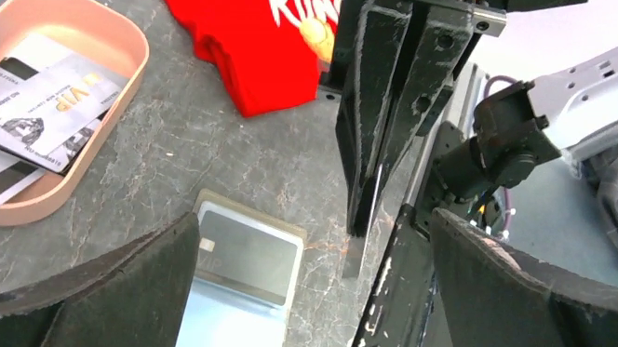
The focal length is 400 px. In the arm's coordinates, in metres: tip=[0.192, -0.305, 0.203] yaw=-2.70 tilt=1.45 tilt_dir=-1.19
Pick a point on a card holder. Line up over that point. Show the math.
Card holder: at (52, 12)
Where the gripper would land: (198, 316)
Gap right in the picture: about -0.159 m
Gap up in the picture: about 0.223 m
Picture right, in the arm's axes = (cos(yaw), sin(yaw)) = (cos(-2.70), sin(-2.70)) = (-0.904, -0.427)
Picture up, in the arm's axes = (-sin(yaw), cos(yaw)) = (0.427, -0.904)
Move = gap right * picture right + gap up * picture up = -0.159 * (-0.904, -0.427) + 0.223 * (0.427, -0.904) = (0.239, -0.134) m
Target = tip + move = (0.192, -0.305) + (0.239, -0.134) = (0.431, -0.439) m
Distance to move = sqrt(0.239^2 + (-0.134)^2) = 0.274 m
Lined up before moving (within 0.02 m)? 0.274 >= 0.02, so no
